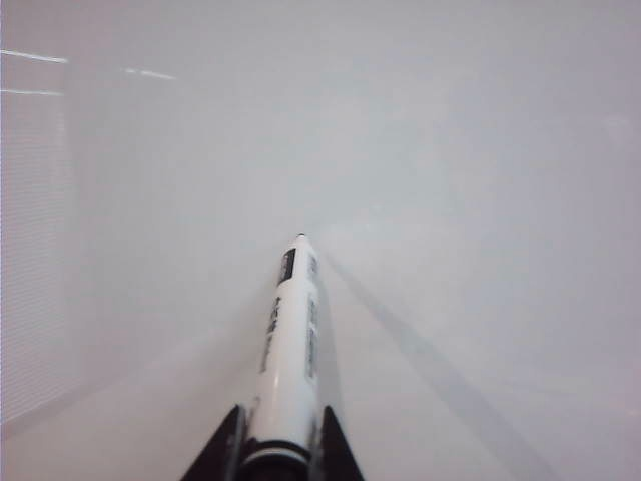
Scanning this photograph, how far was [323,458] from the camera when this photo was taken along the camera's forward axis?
0.080 m

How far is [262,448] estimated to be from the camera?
0.083 m

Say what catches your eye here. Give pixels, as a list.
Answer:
- marker pen (291, 342)

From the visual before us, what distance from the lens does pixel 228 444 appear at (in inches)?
3.27
